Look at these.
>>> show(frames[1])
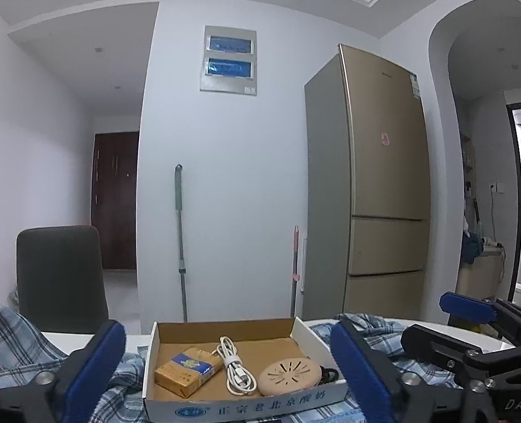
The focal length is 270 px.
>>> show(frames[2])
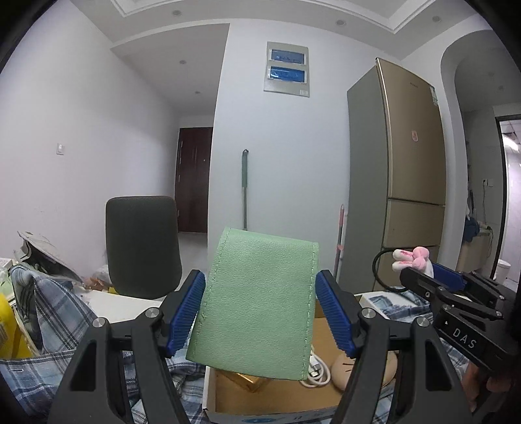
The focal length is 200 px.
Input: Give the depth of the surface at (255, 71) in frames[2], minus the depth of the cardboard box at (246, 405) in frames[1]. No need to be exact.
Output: 93 cm
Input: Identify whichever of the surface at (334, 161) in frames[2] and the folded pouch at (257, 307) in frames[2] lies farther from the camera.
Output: the surface at (334, 161) in frames[2]
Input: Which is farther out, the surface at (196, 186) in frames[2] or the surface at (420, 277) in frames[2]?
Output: the surface at (196, 186) in frames[2]
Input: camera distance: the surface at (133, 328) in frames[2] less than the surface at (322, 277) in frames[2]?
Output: yes
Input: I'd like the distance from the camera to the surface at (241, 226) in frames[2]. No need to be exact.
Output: 131 cm
